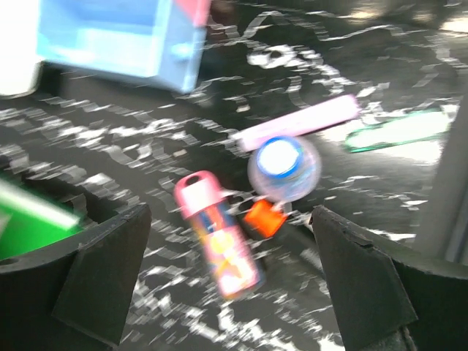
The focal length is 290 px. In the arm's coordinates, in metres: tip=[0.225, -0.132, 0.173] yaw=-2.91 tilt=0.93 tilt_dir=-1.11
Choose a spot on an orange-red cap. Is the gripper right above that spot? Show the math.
Orange-red cap: pixel (267, 219)
Spot straight below the gripper: (277, 201)
Error right in the image ≈ -0.008 m
Error up in the image ≈ -0.019 m
Image right, in the arm's axes = (cos(yaw), sin(yaw)) = (cos(-2.91), sin(-2.91)) = (-0.973, -0.230)
Image up, in the arm's axes = (-sin(yaw), cos(yaw)) = (0.230, -0.973)
Move = error right × image right + error up × image up = -0.008 × (-0.973, -0.230) + (-0.019) × (0.230, -0.973) = (0.003, 0.020) m
Target = tip + move = (0.225, -0.132) + (0.003, 0.020) = (0.228, -0.112) m
Length of the move = √(0.003² + 0.020²) = 0.02022 m
Lined up (within 0.02 m)? 0.02022 ≥ 0.02, so no
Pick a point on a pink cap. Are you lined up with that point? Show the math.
Pink cap: pixel (194, 197)
Spot straight below the gripper: (277, 201)
Error right in the image ≈ -0.079 m
Error up in the image ≈ 0.003 m
Image right, in the arm's axes = (cos(yaw), sin(yaw)) = (cos(-2.91), sin(-2.91)) = (-0.973, -0.230)
Image up, in the arm's axes = (-sin(yaw), cos(yaw)) = (0.230, -0.973)
Move = error right × image right + error up × image up = -0.079 × (-0.973, -0.230) + 0.003 × (0.230, -0.973) = (0.078, 0.015) m
Target = tip + move = (0.225, -0.132) + (0.078, 0.015) = (0.303, -0.117) m
Length of the move = √(0.078² + 0.015²) = 0.079 m
Lined up (within 0.02 m)? 0.079 ≥ 0.02, so no
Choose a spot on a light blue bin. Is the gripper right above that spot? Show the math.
Light blue bin: pixel (139, 42)
Spot straight below the gripper: (277, 201)
Error right in the image ≈ -0.169 m
Error up in the image ≈ 0.191 m
Image right, in the arm's axes = (cos(yaw), sin(yaw)) = (cos(-2.91), sin(-2.91)) = (-0.973, -0.230)
Image up, in the arm's axes = (-sin(yaw), cos(yaw)) = (0.230, -0.973)
Move = error right × image right + error up × image up = -0.169 × (-0.973, -0.230) + 0.191 × (0.230, -0.973) = (0.208, -0.147) m
Target = tip + move = (0.225, -0.132) + (0.208, -0.147) = (0.433, -0.279) m
Length of the move = √(0.208² + (-0.147)²) = 0.255 m
Lined up (within 0.02 m)? 0.255 ≥ 0.02, so no
